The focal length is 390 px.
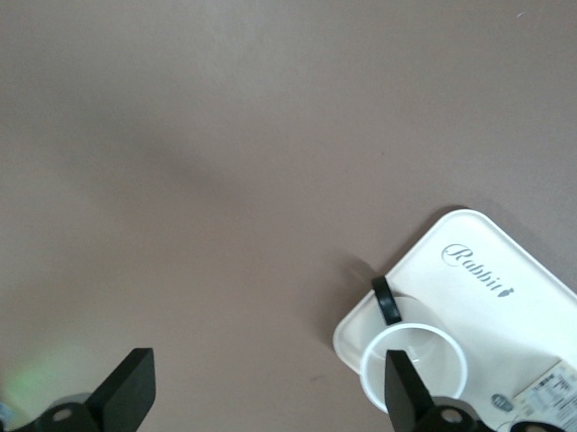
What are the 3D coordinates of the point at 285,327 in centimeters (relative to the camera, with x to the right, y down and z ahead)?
(-0.3, 13.0, 45.2)

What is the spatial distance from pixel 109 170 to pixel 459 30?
1.315 feet

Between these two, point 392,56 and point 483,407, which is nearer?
point 392,56

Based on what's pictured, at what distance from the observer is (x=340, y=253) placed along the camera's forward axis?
1.416 feet

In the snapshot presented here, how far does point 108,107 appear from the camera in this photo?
440 millimetres

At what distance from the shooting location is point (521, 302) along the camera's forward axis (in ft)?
1.355

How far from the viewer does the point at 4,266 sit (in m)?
0.485

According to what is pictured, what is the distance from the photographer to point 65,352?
492mm

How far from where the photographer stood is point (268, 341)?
1.498 ft

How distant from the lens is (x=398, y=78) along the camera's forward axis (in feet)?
1.307

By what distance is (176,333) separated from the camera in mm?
469

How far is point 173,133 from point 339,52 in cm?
19.7

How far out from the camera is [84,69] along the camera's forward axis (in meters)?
0.437

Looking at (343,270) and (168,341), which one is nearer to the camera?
(343,270)

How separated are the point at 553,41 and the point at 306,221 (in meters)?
0.300

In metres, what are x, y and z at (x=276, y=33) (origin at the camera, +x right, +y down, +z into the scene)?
(-0.012, -0.188, 0.407)

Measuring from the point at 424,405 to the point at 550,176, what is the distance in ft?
1.228

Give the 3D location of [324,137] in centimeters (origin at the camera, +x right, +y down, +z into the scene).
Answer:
(3.9, -8.3, 41.6)

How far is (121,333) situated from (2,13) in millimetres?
386

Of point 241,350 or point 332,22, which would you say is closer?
point 332,22

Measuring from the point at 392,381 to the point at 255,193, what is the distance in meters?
0.318
